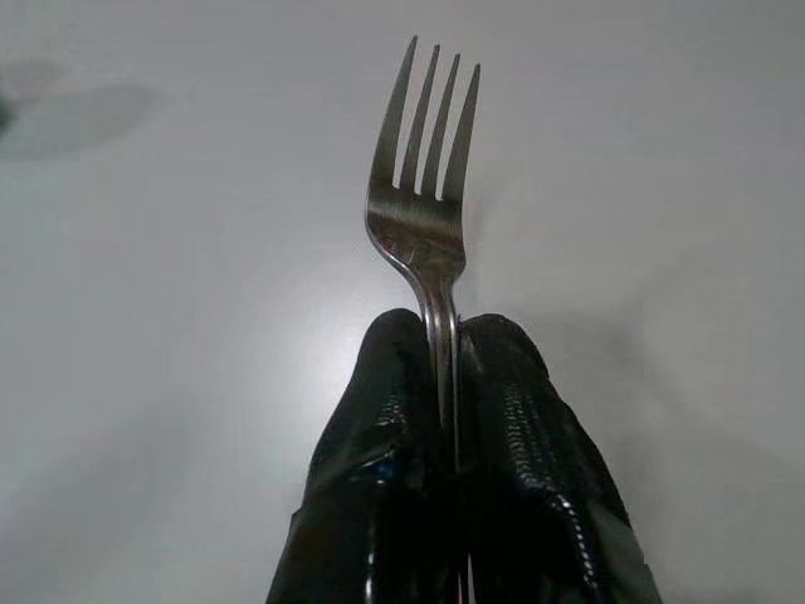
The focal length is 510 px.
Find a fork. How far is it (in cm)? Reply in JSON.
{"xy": [415, 227], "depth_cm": 11.7}
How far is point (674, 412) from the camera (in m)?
0.13
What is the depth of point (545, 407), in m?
0.07
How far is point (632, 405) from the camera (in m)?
0.13
